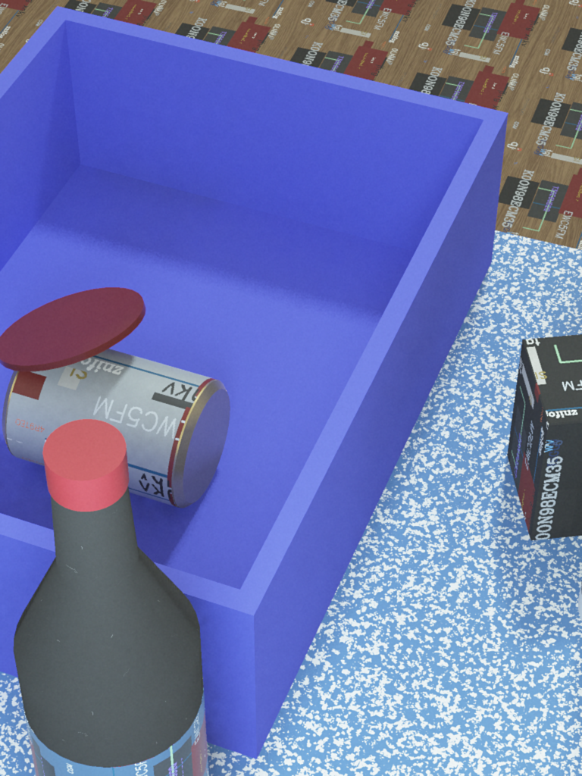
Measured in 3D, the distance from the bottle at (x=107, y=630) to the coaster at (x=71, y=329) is 0.335 m.
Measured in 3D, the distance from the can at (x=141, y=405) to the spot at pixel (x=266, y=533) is 0.103 m.
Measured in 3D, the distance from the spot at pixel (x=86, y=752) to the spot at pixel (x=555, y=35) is 2.082 m.
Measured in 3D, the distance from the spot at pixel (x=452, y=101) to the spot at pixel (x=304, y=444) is 0.227 m.
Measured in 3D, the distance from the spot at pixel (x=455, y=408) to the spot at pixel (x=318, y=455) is 0.207 m.
